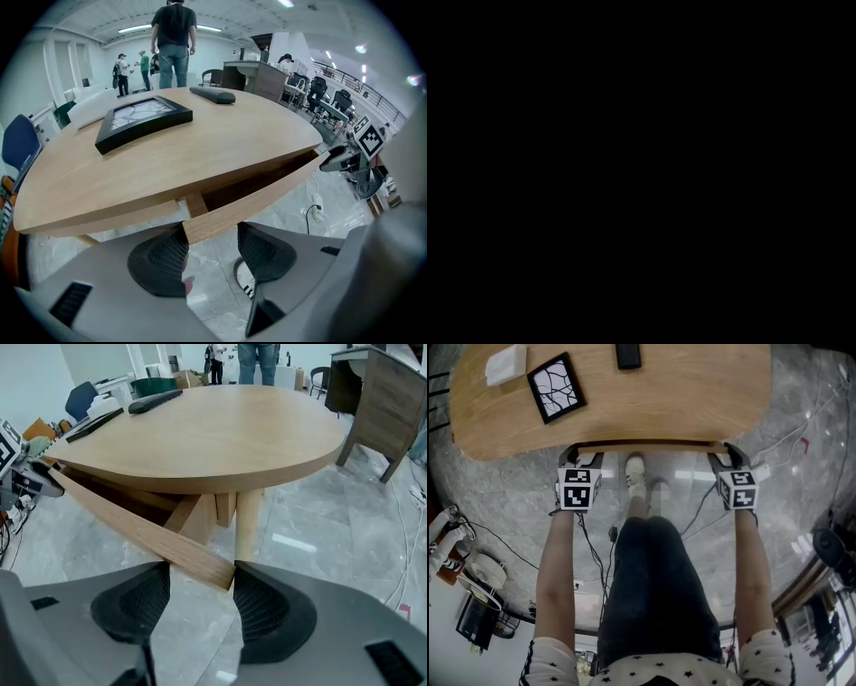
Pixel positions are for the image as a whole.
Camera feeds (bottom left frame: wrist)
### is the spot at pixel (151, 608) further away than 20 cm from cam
no

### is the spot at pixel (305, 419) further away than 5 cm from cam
yes

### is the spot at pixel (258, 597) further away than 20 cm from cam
no

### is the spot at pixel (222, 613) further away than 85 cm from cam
no

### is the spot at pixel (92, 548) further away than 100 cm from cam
no

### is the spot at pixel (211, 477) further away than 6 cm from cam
yes

